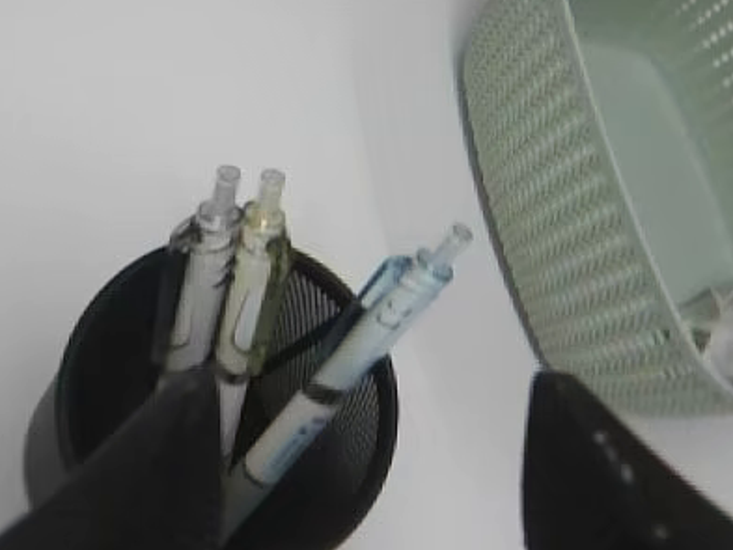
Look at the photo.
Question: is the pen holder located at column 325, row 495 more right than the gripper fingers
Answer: No

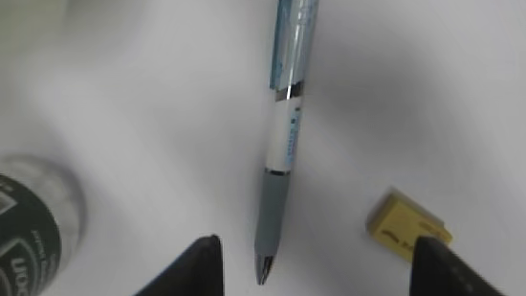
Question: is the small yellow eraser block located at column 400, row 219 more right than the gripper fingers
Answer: Yes

